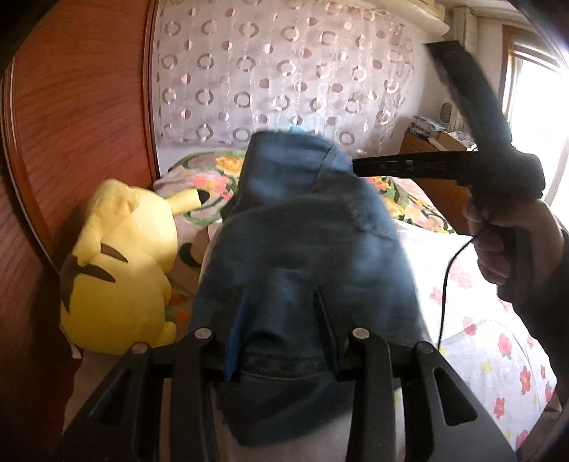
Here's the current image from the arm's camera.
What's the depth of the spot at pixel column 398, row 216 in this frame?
917mm
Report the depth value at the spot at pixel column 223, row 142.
1739mm
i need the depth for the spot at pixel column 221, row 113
1566mm
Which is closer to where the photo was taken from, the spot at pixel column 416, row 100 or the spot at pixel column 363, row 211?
the spot at pixel column 363, row 211
